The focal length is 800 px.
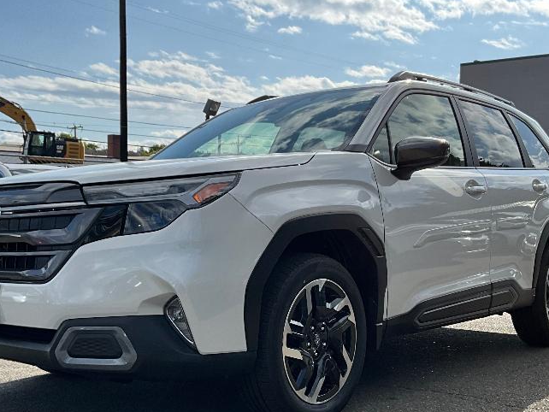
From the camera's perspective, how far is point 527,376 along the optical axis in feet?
16.7

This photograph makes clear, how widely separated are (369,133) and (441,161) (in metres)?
0.41

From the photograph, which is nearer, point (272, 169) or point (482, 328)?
point (272, 169)

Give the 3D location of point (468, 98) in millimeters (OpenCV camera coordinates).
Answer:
(1324, -734, 5520)

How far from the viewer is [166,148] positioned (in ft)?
17.1

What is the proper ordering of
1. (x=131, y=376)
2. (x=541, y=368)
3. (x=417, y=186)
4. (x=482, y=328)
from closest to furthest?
1. (x=131, y=376)
2. (x=417, y=186)
3. (x=541, y=368)
4. (x=482, y=328)

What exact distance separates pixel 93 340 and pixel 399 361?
276cm

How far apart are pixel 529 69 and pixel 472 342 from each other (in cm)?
2880

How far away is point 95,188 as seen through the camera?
345 cm

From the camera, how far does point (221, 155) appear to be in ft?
13.7

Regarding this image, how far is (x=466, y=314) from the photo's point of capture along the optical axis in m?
4.91

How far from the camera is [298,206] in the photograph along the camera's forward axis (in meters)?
3.74

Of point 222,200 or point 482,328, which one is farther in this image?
point 482,328

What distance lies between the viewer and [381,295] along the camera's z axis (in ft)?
13.7

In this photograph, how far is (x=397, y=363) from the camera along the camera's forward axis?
5417 mm

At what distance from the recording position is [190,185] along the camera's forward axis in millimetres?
3437

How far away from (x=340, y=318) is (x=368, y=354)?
5.31ft

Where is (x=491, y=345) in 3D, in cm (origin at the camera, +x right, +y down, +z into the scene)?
(167, 108, 621)

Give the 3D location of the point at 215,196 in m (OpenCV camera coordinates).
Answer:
(-0.26, -0.04, 3.44)

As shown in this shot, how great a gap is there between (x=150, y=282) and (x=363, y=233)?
1.26 m

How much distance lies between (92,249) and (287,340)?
100 centimetres

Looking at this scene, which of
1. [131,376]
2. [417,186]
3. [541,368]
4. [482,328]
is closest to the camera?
[131,376]

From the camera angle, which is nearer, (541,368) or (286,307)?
(286,307)
